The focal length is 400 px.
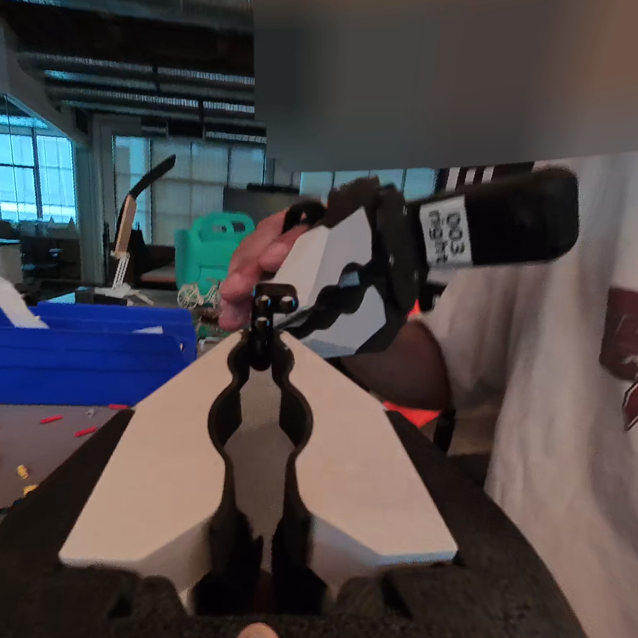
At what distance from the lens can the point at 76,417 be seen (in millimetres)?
434

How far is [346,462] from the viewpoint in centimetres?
7.9

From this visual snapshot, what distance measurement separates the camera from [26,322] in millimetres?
428

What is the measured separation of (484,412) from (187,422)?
43.9 centimetres

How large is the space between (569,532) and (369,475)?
0.27m

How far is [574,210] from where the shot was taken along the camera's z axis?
0.728 feet

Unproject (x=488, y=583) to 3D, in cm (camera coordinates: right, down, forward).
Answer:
(2.5, 4.1, 6.0)

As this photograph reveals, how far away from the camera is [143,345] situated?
465 mm

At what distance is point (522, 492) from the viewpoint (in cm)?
29.5

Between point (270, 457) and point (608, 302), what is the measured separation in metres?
0.30

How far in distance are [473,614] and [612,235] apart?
0.30 metres

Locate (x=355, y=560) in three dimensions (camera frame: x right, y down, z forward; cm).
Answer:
(0.6, 4.0, 6.2)

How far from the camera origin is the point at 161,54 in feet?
16.69

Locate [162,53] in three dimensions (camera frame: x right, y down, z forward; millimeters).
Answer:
(-1940, -3124, 5093)

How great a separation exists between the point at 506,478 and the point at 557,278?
151mm

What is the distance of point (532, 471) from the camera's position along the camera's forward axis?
0.966 ft

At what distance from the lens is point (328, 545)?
65mm
